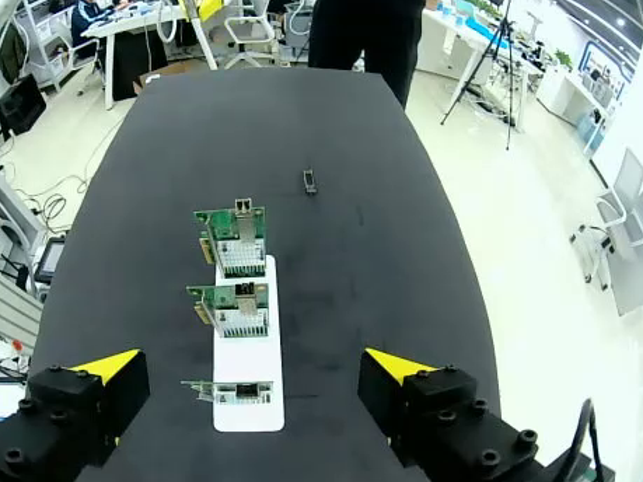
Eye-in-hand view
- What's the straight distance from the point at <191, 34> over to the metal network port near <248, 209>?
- 2944 millimetres.
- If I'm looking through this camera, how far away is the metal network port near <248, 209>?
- 255 millimetres.
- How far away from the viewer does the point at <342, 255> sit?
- 418 millimetres.
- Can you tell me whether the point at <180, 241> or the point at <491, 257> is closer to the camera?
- The point at <180, 241>.
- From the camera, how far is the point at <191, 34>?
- 2137 millimetres.
